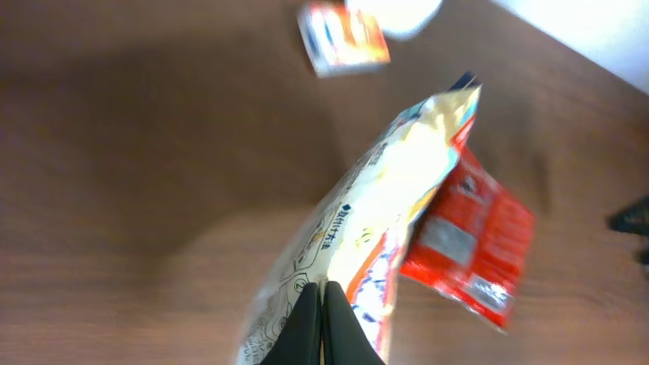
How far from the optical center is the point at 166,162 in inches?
8.85

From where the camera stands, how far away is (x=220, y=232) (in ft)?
0.763

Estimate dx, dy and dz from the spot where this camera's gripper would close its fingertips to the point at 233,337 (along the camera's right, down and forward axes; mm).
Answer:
(-62, 71, 128)

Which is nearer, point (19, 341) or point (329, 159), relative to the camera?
point (19, 341)

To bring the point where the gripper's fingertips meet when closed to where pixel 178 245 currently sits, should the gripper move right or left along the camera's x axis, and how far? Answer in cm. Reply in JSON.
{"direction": "left", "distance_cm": 9.7}

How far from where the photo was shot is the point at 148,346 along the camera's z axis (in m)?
0.199

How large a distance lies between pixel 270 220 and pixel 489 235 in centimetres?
20.2

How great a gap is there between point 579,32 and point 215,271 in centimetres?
67.0

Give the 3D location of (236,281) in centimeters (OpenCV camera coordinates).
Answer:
(-6.3, 6.9, 23.1)

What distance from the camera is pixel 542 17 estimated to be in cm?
51.6

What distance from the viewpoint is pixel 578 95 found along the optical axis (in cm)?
54.8

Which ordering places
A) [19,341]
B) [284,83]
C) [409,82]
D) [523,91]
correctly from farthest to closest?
1. [523,91]
2. [409,82]
3. [284,83]
4. [19,341]

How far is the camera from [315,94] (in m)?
0.294

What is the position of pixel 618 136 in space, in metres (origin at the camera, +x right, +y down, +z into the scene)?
(0.531, -0.086, 0.591)

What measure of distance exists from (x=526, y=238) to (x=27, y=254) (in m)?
0.390

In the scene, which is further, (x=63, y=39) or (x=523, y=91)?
(x=523, y=91)

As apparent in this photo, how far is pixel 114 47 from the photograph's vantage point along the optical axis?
0.223 meters

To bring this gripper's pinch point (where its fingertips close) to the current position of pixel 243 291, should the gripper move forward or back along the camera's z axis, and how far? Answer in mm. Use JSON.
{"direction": "forward", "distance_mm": 137}

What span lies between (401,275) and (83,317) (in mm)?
236

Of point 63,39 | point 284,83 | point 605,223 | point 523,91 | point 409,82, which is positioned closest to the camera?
point 63,39

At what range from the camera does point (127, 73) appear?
224 mm

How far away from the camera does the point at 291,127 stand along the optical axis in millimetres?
276

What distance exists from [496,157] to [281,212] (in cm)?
28.9

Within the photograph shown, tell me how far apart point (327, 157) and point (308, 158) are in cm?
1.8

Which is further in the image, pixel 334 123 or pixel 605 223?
pixel 605 223

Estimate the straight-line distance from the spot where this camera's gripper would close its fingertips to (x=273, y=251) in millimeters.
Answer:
158

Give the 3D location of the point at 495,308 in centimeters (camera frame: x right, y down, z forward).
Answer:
(15.1, 11.1, 29.0)
